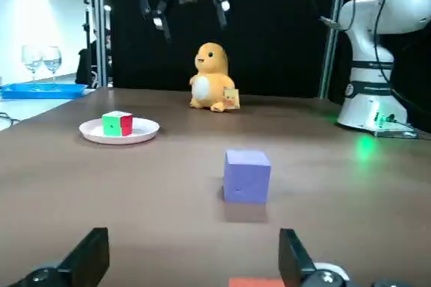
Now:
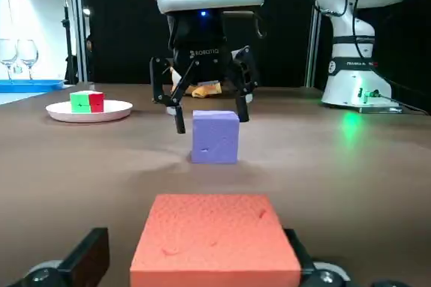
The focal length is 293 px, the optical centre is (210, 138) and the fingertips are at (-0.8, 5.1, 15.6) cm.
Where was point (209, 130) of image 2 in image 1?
[242, 174]
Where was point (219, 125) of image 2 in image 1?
[252, 170]
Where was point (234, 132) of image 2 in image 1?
[266, 176]
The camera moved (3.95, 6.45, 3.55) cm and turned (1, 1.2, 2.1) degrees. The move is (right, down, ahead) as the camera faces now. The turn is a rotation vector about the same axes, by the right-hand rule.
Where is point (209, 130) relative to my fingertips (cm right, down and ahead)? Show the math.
Match in image 1: (242, 174)
Lens distortion: small
Corrected for the turn = (242, 174) rotated by (-1, -1.2, -2.1) degrees = (237, 178)
Parallax in y = 178 − 130 = 48 px
Pixels from centre = 178 − 138 = 40 px
Depth = (focal length × move down − pixels from centre × move ahead) ÷ parallax = (293 × 6.45 − 40 × 3.55) ÷ 48 = (1889.85 − 142) ÷ 48 = 1747.85 ÷ 48 = 36.4 cm
Right of the camera = (x − centre x) × depth ÷ focal length = (209 − 210) × 36.4 ÷ 293 = -0.1 cm
Down from the camera = (y − centre y) × depth ÷ focal length = (130 − 138) × 36.4 ÷ 293 = -1.0 cm
Offset = (right, down, depth) − fingertips = (-0.1, -1.0, 36.4) − (-0.8, 5.1, 15.6) = (0.7, -6.1, 20.8) cm
Between the fingers? no
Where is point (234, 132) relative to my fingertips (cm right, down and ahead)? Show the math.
Match in image 1: (266, 176)
Lens distortion: small
Corrected for the turn = (266, 176) rotated by (-1, -1.2, -2.1) degrees = (261, 179)
Parallax in y = 179 − 132 = 47 px
Pixels from centre = 179 − 138 = 41 px
Depth = (focal length × move down − pixels from centre × move ahead) ÷ parallax = (293 × 6.45 − 41 × 3.55) ÷ 47 = (1889.85 − 145.55) ÷ 47 = 1744.3 ÷ 47 = 37.1 cm
Right of the camera = (x − centre x) × depth ÷ focal length = (234 − 210) × 37.1 ÷ 293 = 3.0 cm
Down from the camera = (y − centre y) × depth ÷ focal length = (132 − 138) × 37.1 ÷ 293 = -0.8 cm
Offset = (right, down, depth) − fingertips = (3.0, -0.8, 37.1) − (-0.8, 5.1, 15.6) = (3.8, -5.9, 21.5) cm
Between the fingers? no
